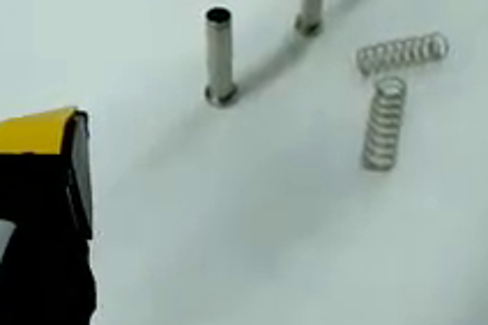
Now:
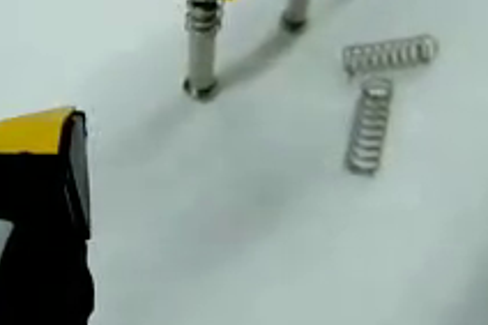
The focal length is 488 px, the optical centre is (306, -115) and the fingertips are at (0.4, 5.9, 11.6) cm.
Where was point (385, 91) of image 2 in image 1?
[398, 89]
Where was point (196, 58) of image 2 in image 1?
[216, 65]
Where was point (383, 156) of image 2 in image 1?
[397, 154]
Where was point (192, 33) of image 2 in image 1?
[210, 39]
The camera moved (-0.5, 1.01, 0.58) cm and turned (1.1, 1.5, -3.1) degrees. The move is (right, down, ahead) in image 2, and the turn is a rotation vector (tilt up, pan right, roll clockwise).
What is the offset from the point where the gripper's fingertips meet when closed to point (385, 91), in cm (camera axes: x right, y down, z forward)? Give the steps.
Same point in image 1: (398, 89)
Lens distortion: too large to triangulate
Depth by eye ≈ 23.4 cm
Right of the camera ≈ 4.1 cm
Down from the camera ≈ 10.6 cm
Offset = (right, down, depth) - fingertips = (4.1, 10.6, 23.4) - (0.4, 5.9, 11.6) = (3.7, 4.7, 11.8) cm
Would closing now pinch that exact spot? no
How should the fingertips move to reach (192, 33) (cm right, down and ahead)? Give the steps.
Same point in image 1: (210, 39)
Lens distortion: too large to triangulate
Depth by eye ≈ 19.9 cm
Right of the camera ≈ -4.9 cm
Down from the camera ≈ 6.3 cm
Offset = (right, down, depth) - fingertips = (-4.9, 6.3, 19.9) - (0.4, 5.9, 11.6) = (-5.3, 0.4, 8.3) cm
Would closing now pinch that exact spot? no
